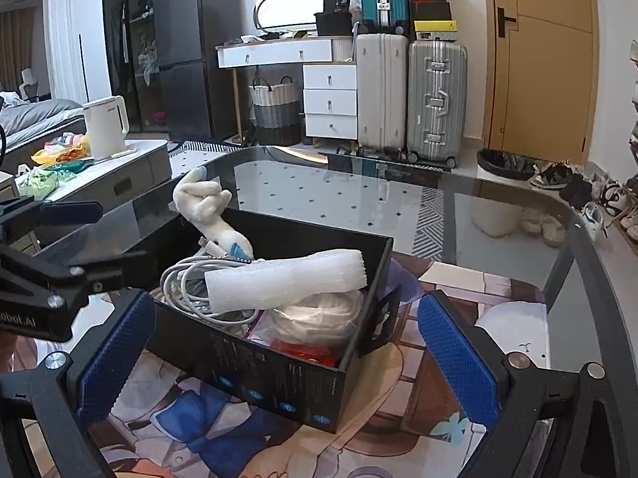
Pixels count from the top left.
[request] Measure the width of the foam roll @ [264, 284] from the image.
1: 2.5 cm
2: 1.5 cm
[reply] 1
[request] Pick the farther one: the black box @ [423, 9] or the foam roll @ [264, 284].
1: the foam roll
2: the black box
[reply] 2
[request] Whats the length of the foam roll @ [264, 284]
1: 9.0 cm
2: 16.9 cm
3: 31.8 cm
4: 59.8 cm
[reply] 1
